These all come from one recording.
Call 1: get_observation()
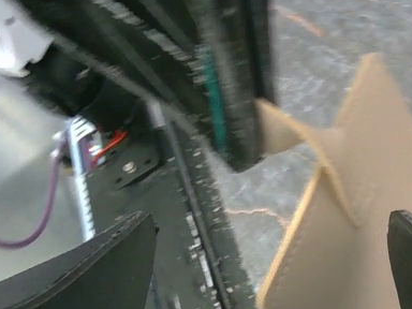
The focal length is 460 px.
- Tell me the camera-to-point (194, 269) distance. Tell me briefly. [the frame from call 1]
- The depth is 0.44 metres.
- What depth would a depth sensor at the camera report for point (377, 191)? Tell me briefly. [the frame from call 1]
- Close to 0.16 metres.
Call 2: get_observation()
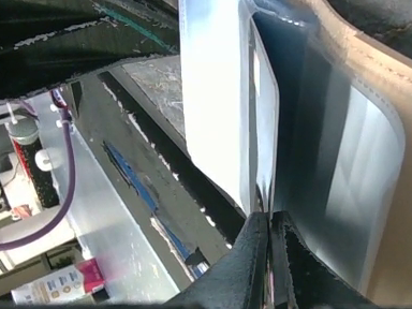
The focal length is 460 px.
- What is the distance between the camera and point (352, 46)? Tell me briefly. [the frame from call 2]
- Roughly 0.11 metres.
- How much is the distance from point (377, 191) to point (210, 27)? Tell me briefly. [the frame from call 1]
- approx 0.09 metres
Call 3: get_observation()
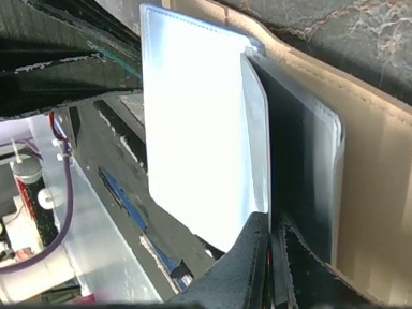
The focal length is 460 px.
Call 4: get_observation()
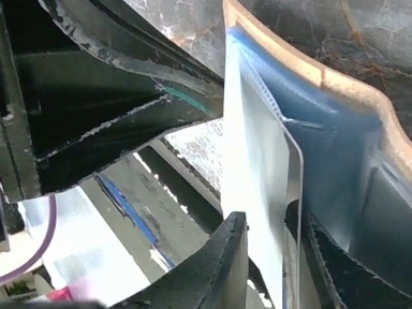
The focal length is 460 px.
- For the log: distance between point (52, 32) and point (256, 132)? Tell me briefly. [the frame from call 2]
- It's about 0.08 metres.
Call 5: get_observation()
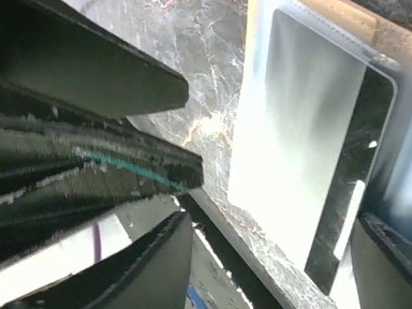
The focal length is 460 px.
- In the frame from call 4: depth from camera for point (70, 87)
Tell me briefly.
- Around 0.15 metres.
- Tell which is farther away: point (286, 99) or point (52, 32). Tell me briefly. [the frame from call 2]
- It would be point (52, 32).
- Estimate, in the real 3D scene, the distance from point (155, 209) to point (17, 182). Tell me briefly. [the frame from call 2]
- I'd say 1.24 metres.
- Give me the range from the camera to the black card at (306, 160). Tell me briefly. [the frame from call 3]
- 0.13 metres.
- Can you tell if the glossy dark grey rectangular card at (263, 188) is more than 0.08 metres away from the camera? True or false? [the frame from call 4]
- true
